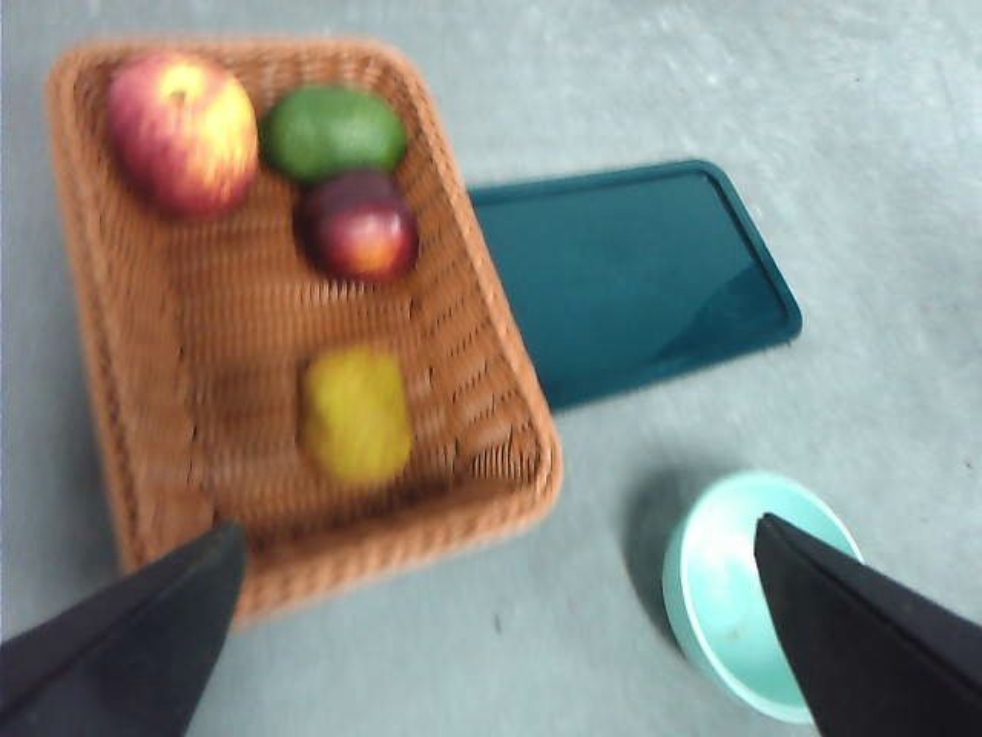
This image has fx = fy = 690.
Input: Moving the red-yellow apple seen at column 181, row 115 the least distance sideways to touch a side border, which border, right or left, would it touch?
Output: left
Input: In the camera image, if the gripper moves a little to the right, is it moving away from or toward the red-yellow apple?
Output: away from
Input: Suppose another picture is butted against this photo's left edge. Is the teal-green bowl seen at column 711, row 582 nearer that shared border than the opposite edge?
Output: no
